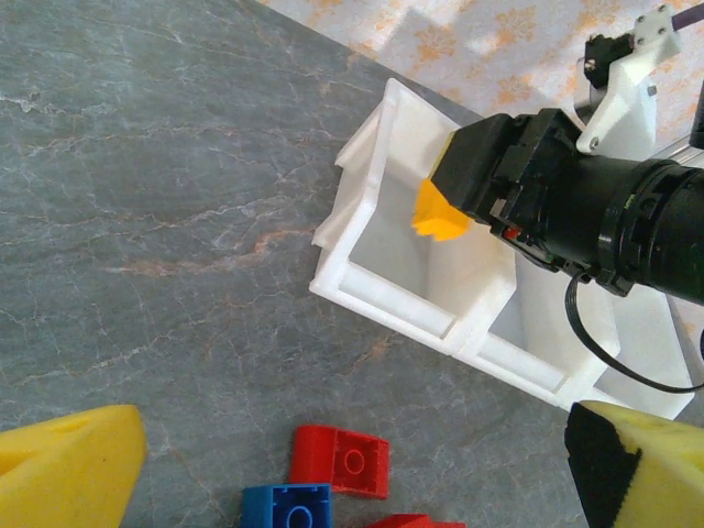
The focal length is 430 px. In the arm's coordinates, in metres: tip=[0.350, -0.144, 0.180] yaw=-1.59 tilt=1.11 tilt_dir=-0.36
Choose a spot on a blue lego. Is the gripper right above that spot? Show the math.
Blue lego: at (287, 505)
Where the gripper would land: (167, 482)
Gap right in the picture ≈ 0.049 m
Gap up in the picture ≈ -0.010 m
Picture right, in the arm's axes = (cos(yaw), sin(yaw)) = (cos(-1.59), sin(-1.59)) = (-0.019, -1.000)
Picture up, in the arm's axes = (-sin(yaw), cos(yaw)) = (1.000, -0.019)
Move = gap right · picture right + gap up · picture up = 0.049 · (-0.019, -1.000) + (-0.010) · (1.000, -0.019) = (-0.011, -0.049) m
New position = tip + move = (0.350, -0.144) + (-0.011, -0.049) = (0.339, -0.193) m
Length of the move = √((-0.011)² + (-0.049)²) = 0.050 m
Lined up (within 0.02 m)? 0.050 ≥ 0.02, so no
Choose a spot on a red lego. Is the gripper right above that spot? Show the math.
Red lego: at (345, 459)
Where the gripper would land: (167, 482)
Gap right in the picture ≈ 0.090 m
Gap up in the picture ≈ 0.015 m
Picture right, in the arm's axes = (cos(yaw), sin(yaw)) = (cos(-1.59), sin(-1.59)) = (-0.019, -1.000)
Picture up, in the arm's axes = (-sin(yaw), cos(yaw)) = (1.000, -0.019)
Move = gap right · picture right + gap up · picture up = 0.090 · (-0.019, -1.000) + 0.015 · (1.000, -0.019) = (0.013, -0.090) m
New position = tip + move = (0.350, -0.144) + (0.013, -0.090) = (0.363, -0.234) m
Length of the move = √(0.013² + (-0.090)²) = 0.091 m
Lined up (within 0.02 m)? 0.091 ≥ 0.02, so no
